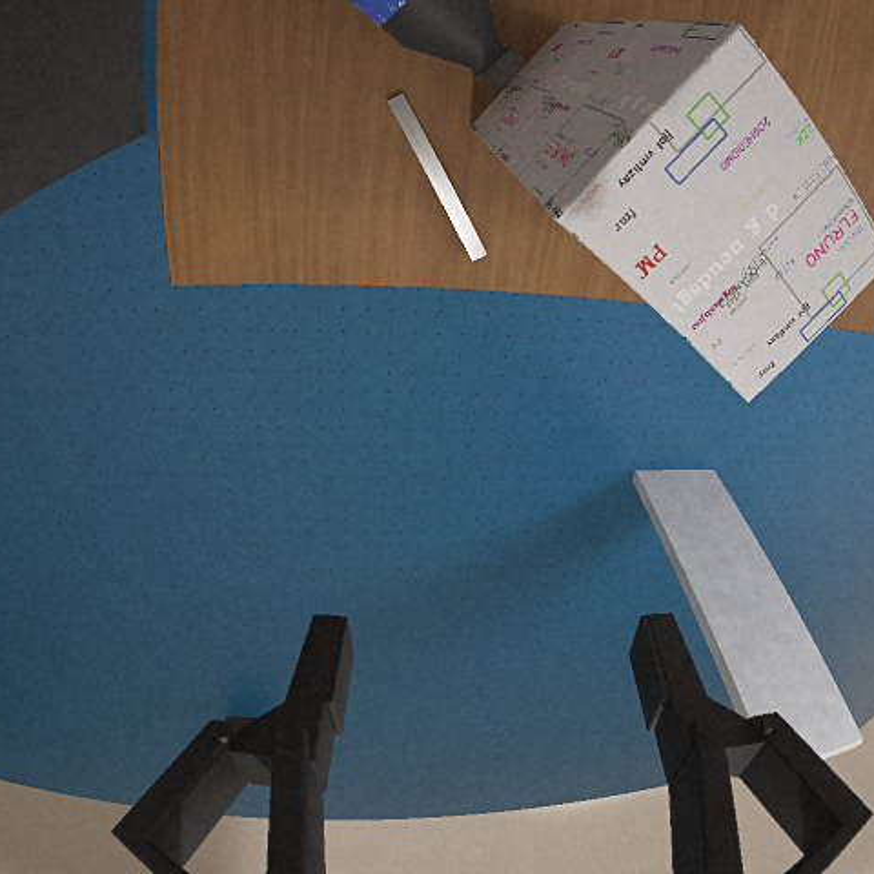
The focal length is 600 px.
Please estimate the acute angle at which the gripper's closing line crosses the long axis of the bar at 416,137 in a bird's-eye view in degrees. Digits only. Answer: 64
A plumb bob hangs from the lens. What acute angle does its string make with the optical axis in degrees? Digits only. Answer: 38
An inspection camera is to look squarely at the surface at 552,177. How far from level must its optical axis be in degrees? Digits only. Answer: 0
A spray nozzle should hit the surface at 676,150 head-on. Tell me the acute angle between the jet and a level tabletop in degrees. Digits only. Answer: 90
